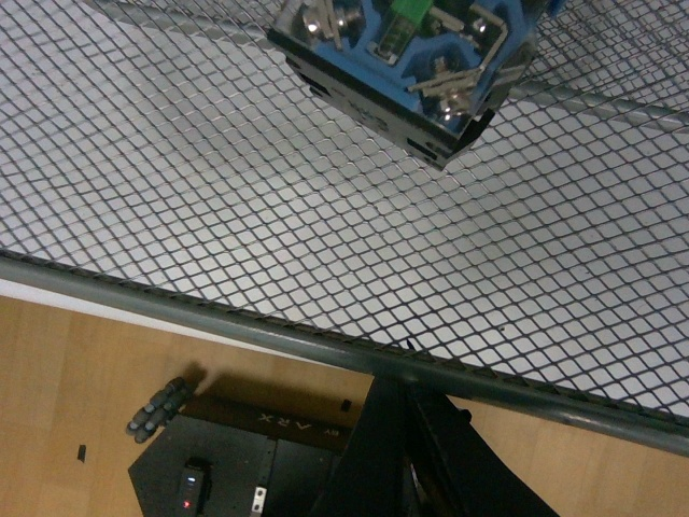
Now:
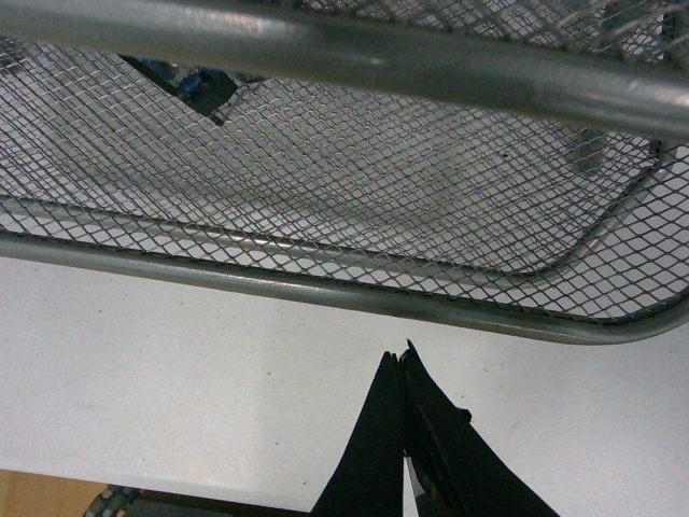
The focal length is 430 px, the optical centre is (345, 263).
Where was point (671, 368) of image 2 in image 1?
out of view
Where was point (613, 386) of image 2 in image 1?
out of view
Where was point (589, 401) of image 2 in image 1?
out of view
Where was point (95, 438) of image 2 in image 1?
hidden
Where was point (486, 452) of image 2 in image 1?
on the gripper
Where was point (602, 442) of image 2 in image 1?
out of view
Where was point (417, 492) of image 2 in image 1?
on the gripper
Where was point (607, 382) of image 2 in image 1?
out of view
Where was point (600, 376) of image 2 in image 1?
out of view
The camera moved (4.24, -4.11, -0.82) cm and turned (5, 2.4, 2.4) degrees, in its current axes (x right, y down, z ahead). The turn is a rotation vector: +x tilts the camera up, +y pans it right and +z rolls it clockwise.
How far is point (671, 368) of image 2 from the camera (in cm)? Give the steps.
Same point in image 1: out of view, so can't triangulate
Depth ~ 18.7 cm
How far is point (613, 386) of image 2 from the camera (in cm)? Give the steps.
Same point in image 1: out of view, so can't triangulate
Depth ~ 18.8 cm
